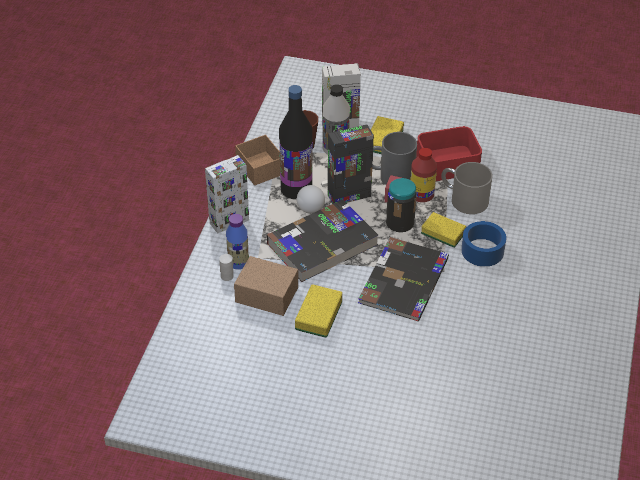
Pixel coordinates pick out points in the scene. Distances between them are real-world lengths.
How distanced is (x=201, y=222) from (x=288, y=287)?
143.2 cm

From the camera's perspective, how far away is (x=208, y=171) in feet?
8.998

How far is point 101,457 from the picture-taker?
11.152 feet

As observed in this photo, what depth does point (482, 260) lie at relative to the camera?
9.082 ft

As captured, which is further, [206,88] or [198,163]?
[206,88]

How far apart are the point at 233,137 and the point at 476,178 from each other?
62.09 inches

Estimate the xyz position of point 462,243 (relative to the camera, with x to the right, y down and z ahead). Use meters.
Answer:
(0.321, 0.008, 2.794)

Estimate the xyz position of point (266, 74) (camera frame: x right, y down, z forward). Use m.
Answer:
(-0.198, -0.612, 4.589)

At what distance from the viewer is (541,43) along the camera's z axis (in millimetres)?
4728

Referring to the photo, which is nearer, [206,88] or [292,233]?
[292,233]

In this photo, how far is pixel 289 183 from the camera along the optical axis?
289.9cm

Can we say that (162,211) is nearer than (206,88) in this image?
Yes

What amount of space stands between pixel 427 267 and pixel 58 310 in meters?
1.456

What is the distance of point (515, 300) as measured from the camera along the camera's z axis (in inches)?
106.74

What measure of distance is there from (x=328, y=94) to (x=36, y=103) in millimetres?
1795

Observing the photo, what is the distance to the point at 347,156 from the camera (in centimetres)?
281.8

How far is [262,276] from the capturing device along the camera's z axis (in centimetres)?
267.6
